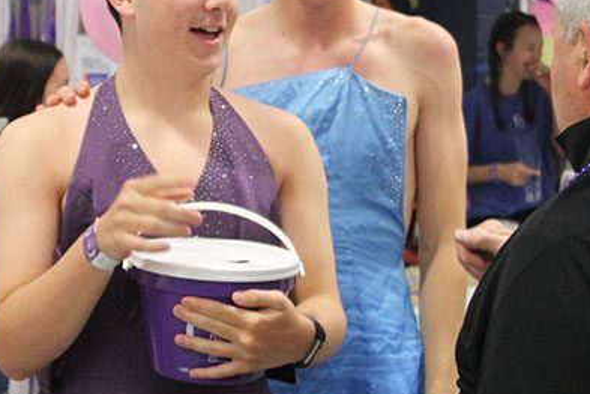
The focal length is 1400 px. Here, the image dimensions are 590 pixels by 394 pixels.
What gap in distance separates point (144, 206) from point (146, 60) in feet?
1.20

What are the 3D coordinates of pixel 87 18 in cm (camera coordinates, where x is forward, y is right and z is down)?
(391, -58, -50)

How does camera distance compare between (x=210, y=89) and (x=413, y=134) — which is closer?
(x=210, y=89)

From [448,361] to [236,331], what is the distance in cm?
68

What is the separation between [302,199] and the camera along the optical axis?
1854 millimetres

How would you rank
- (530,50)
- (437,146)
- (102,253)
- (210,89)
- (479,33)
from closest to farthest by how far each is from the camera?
(102,253) < (210,89) < (437,146) < (530,50) < (479,33)

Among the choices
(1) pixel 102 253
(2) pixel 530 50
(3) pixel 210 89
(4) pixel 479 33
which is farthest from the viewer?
(4) pixel 479 33

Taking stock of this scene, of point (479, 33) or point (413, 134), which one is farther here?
point (479, 33)

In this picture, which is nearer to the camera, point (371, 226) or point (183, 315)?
point (183, 315)

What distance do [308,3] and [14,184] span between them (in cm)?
68

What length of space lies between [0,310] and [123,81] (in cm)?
35

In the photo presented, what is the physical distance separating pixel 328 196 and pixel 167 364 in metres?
0.56

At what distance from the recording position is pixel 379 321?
7.06 ft

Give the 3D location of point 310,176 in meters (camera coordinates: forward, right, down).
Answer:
(1.87, 0.02, -0.03)

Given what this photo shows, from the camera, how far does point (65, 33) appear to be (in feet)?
13.1

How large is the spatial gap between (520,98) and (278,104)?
413cm

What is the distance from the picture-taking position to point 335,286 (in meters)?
1.84

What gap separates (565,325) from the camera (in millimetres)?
1329

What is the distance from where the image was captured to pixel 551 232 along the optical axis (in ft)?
4.50

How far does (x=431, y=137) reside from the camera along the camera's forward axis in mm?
2252

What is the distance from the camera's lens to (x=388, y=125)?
7.14ft

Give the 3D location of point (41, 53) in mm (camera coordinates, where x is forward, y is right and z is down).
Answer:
(3941, -719, -406)

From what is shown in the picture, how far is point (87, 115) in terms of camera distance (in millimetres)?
1783
